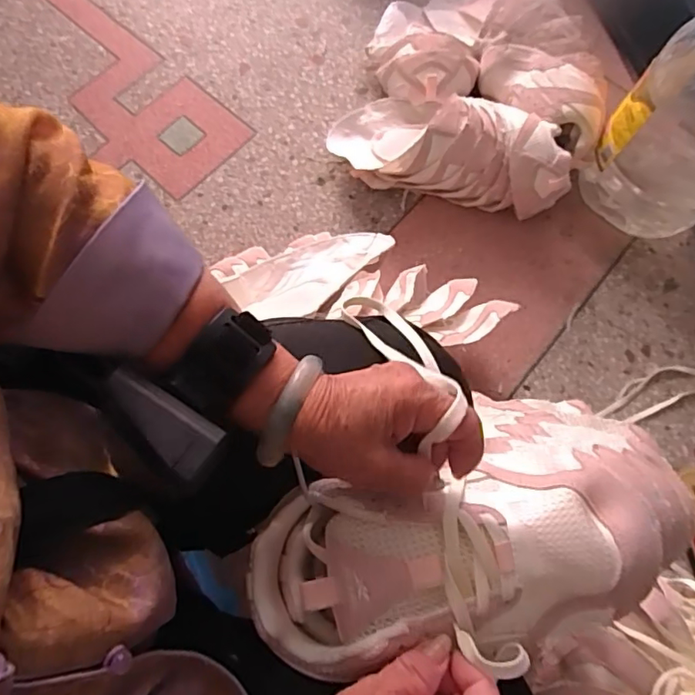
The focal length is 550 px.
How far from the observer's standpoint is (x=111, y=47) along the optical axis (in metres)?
0.961

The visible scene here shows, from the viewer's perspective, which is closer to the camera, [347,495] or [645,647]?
[347,495]

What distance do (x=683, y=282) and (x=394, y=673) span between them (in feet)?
2.785

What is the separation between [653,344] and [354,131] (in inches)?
23.06

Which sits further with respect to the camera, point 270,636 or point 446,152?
point 446,152

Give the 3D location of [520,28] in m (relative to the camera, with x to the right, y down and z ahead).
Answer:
(0.282, -0.531, 0.886)

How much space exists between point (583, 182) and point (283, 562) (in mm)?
835

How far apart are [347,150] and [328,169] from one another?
0.152ft

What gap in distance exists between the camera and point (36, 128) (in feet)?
0.822

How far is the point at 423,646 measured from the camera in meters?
0.308

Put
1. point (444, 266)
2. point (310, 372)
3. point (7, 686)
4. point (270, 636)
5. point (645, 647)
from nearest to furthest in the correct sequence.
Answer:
point (7, 686) → point (310, 372) → point (270, 636) → point (645, 647) → point (444, 266)

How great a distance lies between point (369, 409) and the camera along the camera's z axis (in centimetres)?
28.8

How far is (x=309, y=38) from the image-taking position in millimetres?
993

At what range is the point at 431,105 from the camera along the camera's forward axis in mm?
881

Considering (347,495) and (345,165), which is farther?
(345,165)

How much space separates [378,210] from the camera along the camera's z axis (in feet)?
2.972

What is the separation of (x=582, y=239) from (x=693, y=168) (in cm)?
17.9

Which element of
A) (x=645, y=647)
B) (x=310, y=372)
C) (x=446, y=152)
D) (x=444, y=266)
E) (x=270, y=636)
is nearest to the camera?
(x=310, y=372)

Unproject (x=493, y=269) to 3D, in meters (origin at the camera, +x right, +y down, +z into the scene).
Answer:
(0.233, -0.132, 0.896)

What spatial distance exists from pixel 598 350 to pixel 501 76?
1.512 feet

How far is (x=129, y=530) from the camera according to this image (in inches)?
10.90

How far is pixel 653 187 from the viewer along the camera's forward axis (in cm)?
87.3

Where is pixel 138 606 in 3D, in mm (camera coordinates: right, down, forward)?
(-102, 124, 266)
